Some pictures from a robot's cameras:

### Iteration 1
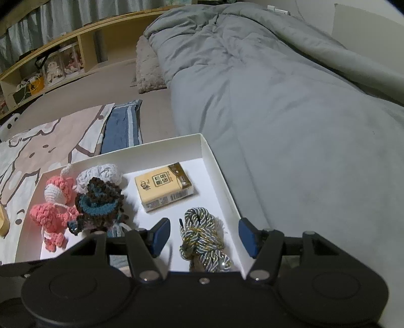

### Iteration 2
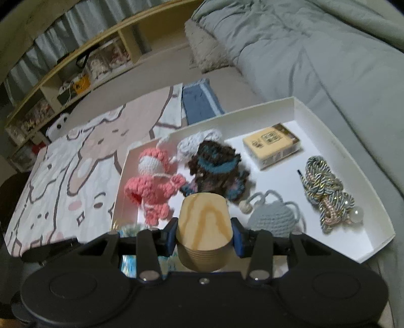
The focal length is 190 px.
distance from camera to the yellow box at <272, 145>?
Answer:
The yellow box at <272, 145> sits about 25.4cm away.
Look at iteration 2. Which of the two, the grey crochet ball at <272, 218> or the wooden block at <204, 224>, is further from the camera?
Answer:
Looks like the grey crochet ball.
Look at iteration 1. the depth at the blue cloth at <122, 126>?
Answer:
The camera is 41.5cm from the blue cloth at <122, 126>.
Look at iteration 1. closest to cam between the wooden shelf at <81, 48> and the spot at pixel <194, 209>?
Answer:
The spot at pixel <194, 209>, by the look of it.
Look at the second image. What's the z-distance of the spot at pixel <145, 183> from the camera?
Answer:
Its depth is about 25.3cm.
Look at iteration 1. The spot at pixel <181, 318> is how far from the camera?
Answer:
It's about 3.9cm away.
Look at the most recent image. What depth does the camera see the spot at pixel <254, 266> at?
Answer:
About 6.0cm from the camera.
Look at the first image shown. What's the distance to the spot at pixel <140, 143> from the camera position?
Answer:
I'd estimate 39.0cm.
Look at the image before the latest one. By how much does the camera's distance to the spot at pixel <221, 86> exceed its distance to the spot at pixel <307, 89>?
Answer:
Estimated 11.7cm.
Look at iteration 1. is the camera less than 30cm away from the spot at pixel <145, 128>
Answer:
no
